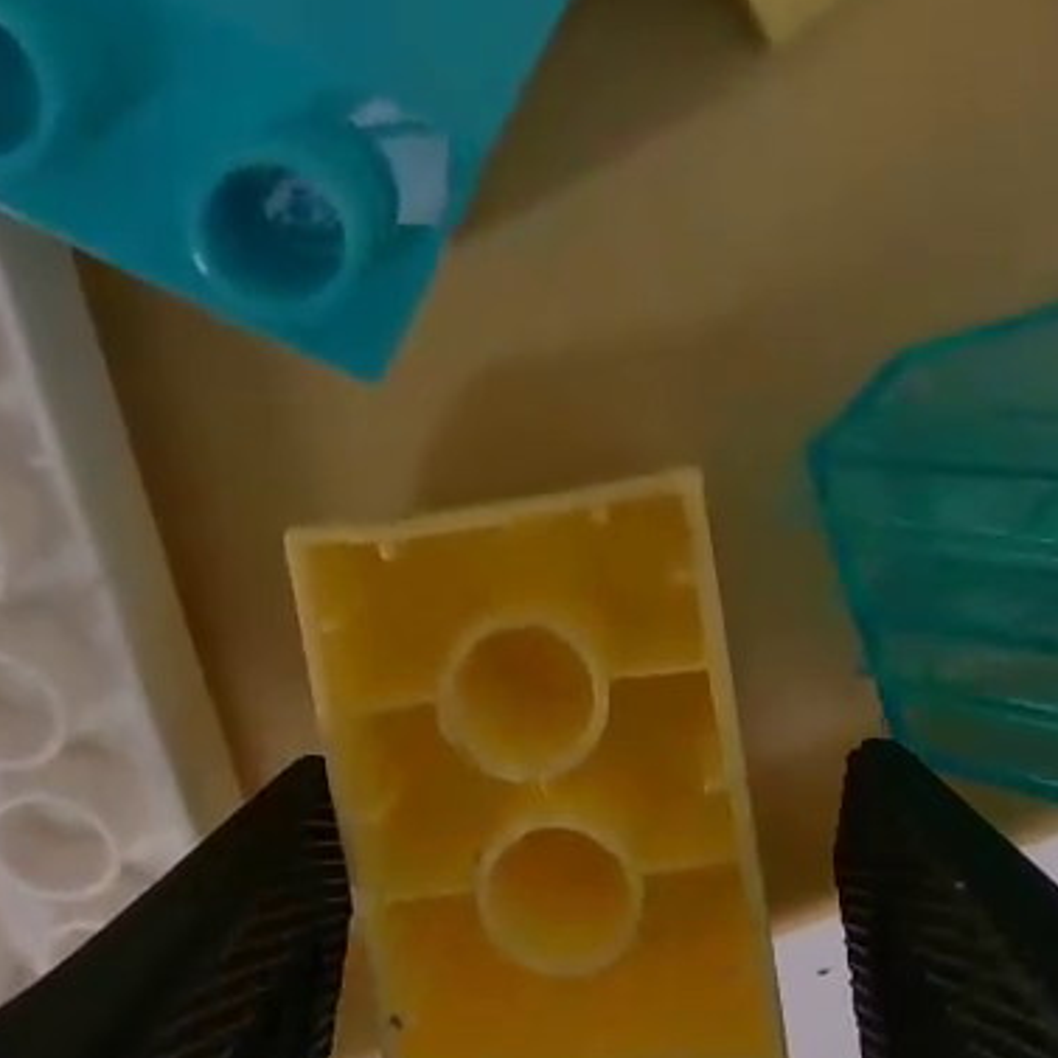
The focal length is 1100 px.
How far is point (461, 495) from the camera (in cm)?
9.9
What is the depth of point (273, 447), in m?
0.097
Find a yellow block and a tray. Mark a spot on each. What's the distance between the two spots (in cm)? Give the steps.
Yellow block: at (548, 784), depth: about 8.1 cm
Tray: at (795, 223), depth: about 8.9 cm
Difference in the image plane: about 4.7 cm
Depth difference = 8.9 - 8.1 = 0.8 cm
Distance = sqrt(difference in the image plane^2 + depth difference^2) = sqrt(4.7^2 + 0.8^2) = 4.8 cm
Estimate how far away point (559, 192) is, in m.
0.088
